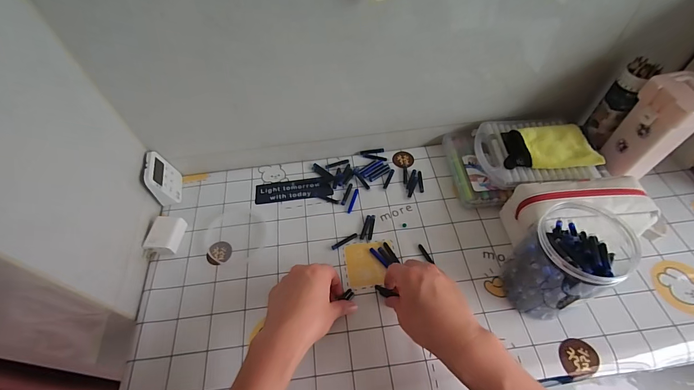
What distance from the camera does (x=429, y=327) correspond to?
1.170 feet

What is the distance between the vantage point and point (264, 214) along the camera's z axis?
22.59 inches

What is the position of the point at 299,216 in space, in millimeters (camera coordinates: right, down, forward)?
(-82, 37, 571)

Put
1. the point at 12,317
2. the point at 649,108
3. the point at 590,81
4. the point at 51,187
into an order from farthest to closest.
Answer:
the point at 12,317, the point at 590,81, the point at 649,108, the point at 51,187

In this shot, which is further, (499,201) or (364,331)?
(499,201)

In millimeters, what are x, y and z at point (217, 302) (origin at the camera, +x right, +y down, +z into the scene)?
(-192, 161, 486)

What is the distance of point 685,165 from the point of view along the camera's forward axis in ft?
1.958

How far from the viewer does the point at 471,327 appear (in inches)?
13.88

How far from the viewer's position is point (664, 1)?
46.3 centimetres

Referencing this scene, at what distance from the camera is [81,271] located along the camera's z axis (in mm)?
415

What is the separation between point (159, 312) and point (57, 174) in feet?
0.746

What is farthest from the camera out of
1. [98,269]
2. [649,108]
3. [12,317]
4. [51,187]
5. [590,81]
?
[12,317]

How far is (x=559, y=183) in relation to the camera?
0.485 m

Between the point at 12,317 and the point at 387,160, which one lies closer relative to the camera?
the point at 387,160

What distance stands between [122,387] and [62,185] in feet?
0.880

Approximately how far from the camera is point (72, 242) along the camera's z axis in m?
0.408

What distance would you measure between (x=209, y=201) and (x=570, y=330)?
60.1 cm

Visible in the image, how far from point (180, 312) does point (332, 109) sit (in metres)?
0.404

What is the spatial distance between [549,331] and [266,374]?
1.235 ft

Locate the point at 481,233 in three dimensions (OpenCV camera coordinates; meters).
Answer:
(0.220, 0.063, 0.537)

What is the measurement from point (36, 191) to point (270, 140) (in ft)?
1.098

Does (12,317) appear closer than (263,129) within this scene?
No

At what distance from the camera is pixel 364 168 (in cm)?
61.6
